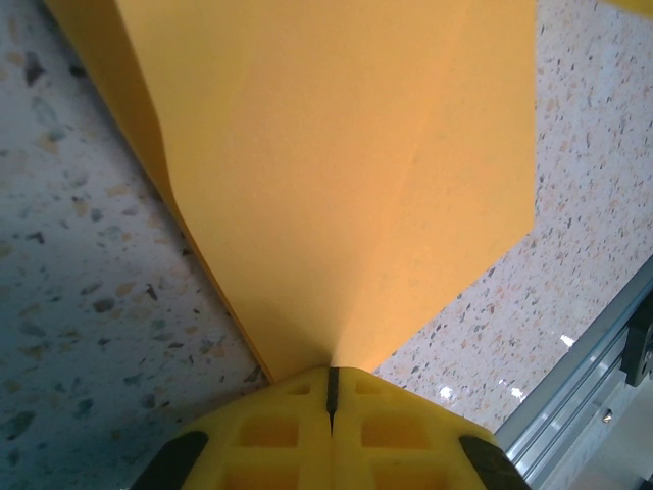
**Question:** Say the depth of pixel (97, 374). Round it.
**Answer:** 6 cm

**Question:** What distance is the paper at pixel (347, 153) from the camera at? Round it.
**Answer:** 7 cm

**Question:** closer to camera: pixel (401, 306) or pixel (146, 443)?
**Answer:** pixel (146, 443)

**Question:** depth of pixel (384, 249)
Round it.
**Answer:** 9 cm

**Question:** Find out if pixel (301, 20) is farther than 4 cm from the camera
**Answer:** yes

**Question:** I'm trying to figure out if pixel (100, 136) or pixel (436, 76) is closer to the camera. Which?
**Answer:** pixel (100, 136)

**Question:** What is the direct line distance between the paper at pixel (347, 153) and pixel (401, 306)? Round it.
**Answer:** 4 cm

